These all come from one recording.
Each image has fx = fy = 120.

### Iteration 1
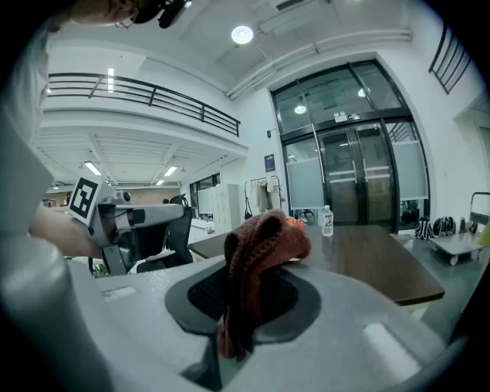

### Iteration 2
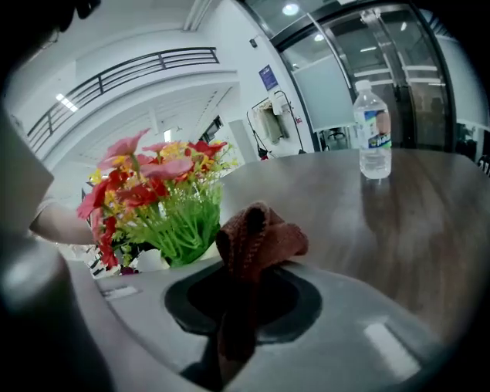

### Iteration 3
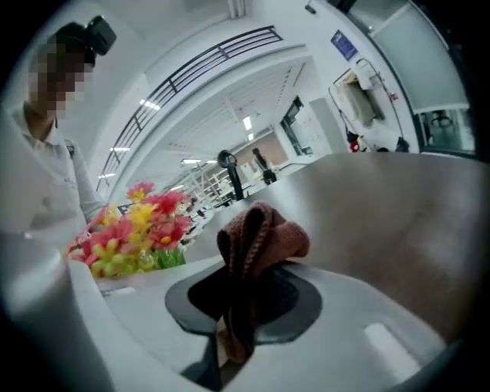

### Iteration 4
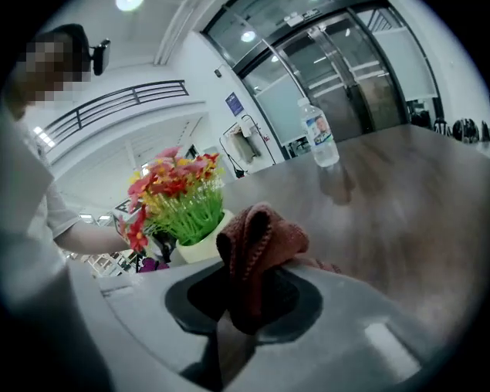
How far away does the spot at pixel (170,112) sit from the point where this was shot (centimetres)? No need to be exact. The depth is 191 centimeters.
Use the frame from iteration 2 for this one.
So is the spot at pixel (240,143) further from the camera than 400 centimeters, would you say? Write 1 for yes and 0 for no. 0
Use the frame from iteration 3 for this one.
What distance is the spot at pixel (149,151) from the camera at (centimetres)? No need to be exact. 222 centimeters from the camera.
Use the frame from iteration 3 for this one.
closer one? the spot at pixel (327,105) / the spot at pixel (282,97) The spot at pixel (327,105) is closer.
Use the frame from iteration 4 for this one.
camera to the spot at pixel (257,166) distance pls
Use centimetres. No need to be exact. 266 centimeters, roughly.
